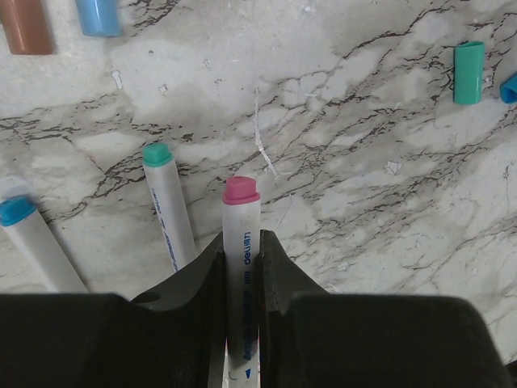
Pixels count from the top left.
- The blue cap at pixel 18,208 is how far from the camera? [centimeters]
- 12.2 cm.
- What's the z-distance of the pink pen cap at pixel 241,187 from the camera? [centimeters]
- 10.0 cm.
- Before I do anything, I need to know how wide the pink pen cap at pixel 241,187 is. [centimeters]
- 1.0 cm.
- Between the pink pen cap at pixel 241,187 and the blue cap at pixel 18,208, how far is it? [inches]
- 3.6 in.
